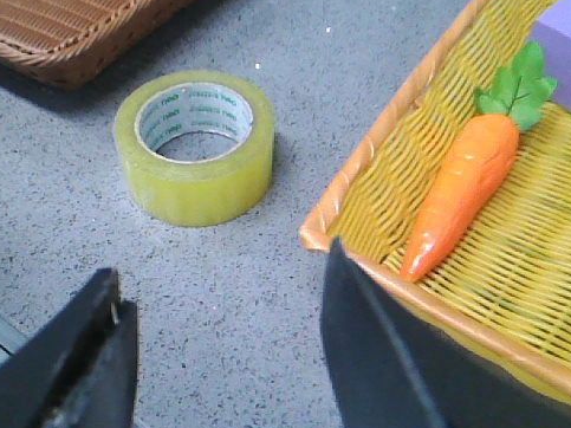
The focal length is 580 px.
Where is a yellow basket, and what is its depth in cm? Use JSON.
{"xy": [513, 293], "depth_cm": 34.2}
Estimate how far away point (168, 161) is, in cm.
37.6
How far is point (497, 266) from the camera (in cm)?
35.4
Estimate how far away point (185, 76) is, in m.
0.44
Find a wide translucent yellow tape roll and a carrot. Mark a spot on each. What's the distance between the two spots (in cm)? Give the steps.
Wide translucent yellow tape roll: pixel (185, 193), depth ≈ 37.3 cm
Carrot: pixel (479, 160), depth ≈ 37.0 cm
Gap across the image ≈ 18.7 cm
Depth gap = 37.3 - 37.0 = 0.3 cm
Distance = sqrt(gap across the image^2 + depth gap^2) = sqrt(18.7^2 + 0.3^2) = 18.7 cm
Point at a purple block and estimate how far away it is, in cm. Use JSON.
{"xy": [565, 27], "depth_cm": 40.6}
